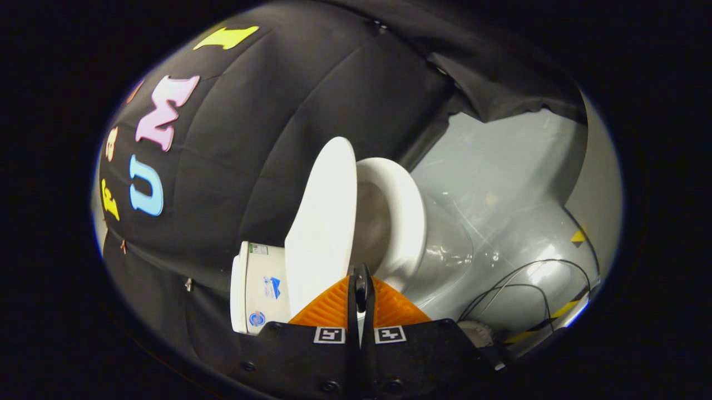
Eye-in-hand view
From the viewpoint of this shot, is the black cloth wall at [266, 139] under 90 centimeters away? Return a boolean.

True

Tell me the distance between the camera and the glossy grey floor at [500, 183].

Around 48.8 centimeters.

Point [408, 165] or the tank at [257, 289], farther from camera?

Point [408, 165].

In this picture, how far from the camera is point [507, 144]?

Around 48.1 centimeters.

Say the depth of point [212, 237].

Around 75.8 centimeters.

Point [263, 139] and point [451, 164]: which is further from the camera?

Point [451, 164].

